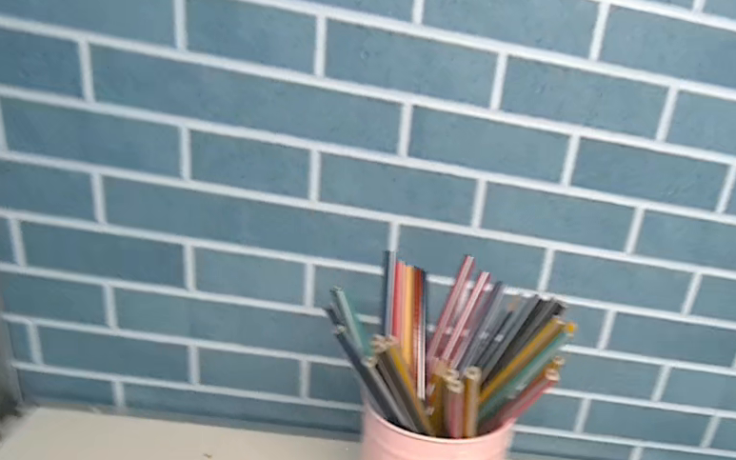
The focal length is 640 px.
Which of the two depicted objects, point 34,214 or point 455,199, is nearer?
point 455,199

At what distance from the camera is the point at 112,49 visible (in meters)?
0.505

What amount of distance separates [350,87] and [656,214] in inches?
9.87

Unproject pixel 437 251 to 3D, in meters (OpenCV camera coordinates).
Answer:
(0.058, 0.020, 0.519)

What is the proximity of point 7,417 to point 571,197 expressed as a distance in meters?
0.494

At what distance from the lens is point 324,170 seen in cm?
51.1

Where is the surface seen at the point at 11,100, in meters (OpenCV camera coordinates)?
(-0.239, -0.075, 0.524)

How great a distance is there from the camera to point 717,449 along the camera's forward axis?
1.783 ft

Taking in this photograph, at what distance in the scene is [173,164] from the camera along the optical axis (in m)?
0.523

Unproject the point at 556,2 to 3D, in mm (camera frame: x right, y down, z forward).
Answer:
(133, -141, 460)

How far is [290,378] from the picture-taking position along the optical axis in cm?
56.5

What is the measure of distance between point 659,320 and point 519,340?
0.212 m

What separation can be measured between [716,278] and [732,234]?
0.036 metres

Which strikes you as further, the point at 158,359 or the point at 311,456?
the point at 158,359

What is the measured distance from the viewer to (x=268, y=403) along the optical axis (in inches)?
22.66

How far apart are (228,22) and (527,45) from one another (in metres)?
0.204

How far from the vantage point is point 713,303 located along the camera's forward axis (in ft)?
1.657

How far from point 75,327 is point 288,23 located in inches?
11.34

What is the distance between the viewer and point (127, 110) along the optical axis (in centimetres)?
51.7

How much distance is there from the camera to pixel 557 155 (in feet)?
1.600
